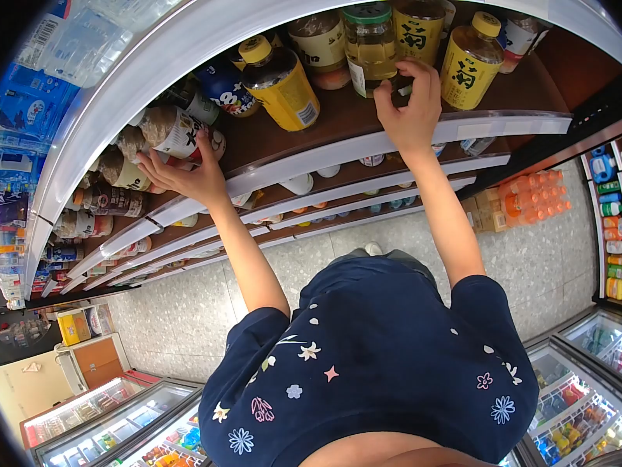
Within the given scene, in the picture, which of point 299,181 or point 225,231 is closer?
point 225,231

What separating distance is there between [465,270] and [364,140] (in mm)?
249

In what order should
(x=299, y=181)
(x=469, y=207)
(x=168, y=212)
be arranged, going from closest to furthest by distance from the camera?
(x=168, y=212)
(x=299, y=181)
(x=469, y=207)

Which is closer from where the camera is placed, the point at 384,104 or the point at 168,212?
the point at 384,104

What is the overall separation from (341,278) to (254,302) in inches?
6.61

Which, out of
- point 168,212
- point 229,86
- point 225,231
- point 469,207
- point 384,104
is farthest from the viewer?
point 469,207

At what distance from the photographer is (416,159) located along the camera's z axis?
282 mm

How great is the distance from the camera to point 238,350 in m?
0.265

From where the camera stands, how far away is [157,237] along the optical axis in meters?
0.876

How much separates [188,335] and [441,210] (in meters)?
2.479

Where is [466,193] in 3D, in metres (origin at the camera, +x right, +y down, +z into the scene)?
(0.787, -0.221, 1.021)

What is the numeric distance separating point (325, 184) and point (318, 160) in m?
0.312

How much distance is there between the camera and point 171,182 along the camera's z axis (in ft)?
1.008

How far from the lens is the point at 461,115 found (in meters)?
0.259

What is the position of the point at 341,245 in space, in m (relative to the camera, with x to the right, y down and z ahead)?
(0.191, 0.073, 1.488)

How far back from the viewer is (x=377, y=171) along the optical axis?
64.6cm

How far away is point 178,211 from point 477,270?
0.562m

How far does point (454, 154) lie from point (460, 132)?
1.058ft

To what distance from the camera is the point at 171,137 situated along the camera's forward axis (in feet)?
0.853

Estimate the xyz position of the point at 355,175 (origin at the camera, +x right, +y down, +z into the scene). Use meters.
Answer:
(0.123, -0.164, 0.650)

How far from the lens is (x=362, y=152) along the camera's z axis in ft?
1.083

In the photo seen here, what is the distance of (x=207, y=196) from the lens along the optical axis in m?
0.338
